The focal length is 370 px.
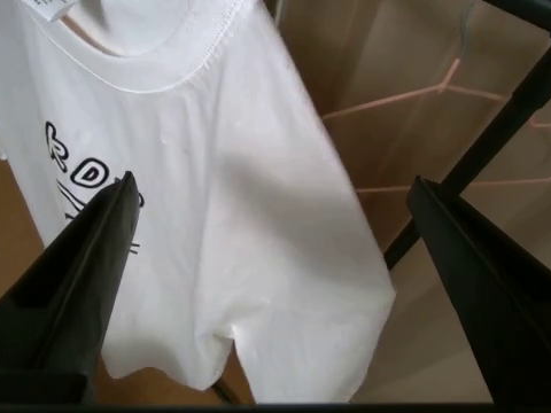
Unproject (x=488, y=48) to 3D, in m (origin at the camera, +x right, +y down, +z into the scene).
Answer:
(0.261, -0.194, 0.478)

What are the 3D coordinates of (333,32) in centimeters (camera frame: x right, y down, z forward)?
(9.1, -27.5, 60.0)

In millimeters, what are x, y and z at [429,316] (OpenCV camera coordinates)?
(322, 230, 806)

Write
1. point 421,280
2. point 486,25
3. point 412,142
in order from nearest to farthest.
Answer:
point 486,25
point 412,142
point 421,280

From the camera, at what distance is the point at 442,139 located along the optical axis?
1.874 ft

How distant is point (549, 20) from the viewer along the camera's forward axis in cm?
24.9

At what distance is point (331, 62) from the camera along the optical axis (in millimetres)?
627

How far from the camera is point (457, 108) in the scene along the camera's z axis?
0.54 metres

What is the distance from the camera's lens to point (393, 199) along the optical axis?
0.69 meters

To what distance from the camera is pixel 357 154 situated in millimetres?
698

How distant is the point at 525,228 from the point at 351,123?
30.9 cm

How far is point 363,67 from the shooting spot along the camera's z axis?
1.914ft

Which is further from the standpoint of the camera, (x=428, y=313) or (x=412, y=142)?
(x=428, y=313)

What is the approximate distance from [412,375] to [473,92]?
2.270ft

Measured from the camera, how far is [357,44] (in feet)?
1.87

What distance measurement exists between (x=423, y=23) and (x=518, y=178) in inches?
9.97

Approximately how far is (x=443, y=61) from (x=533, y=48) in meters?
0.11

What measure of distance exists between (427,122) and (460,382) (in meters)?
0.59

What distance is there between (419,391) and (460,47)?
0.80 meters

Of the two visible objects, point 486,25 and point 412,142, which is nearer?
point 486,25

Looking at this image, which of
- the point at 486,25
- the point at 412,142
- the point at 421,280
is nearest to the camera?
the point at 486,25

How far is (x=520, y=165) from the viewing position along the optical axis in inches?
21.00
